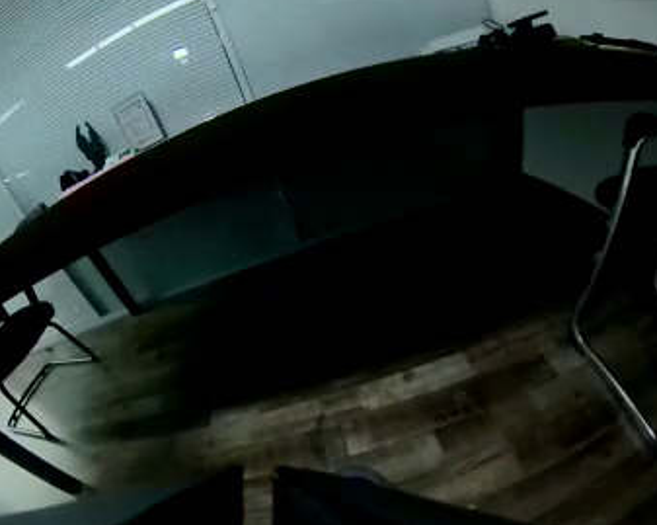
the surface at (30, 406) or the floor near (463, 399) nearer to camera
[A] the floor near (463, 399)
[B] the surface at (30, 406)
[A]

What distance separates the floor near (463, 399) from the surface at (217, 75)?
[A] 150 cm
[B] 250 cm
[A]

distance from camera to the surface at (135, 463)?
[A] 68 cm
[B] 31 cm
[A]

How far is the surface at (117, 250) to the surface at (373, 406)?
[A] 85 cm
[B] 28 cm
[C] 49 cm
[D] 146 cm
[D]

Estimate the distance between the camera and the surface at (217, 75).
[A] 635 cm
[B] 204 cm
[C] 116 cm
[D] 360 cm
[C]

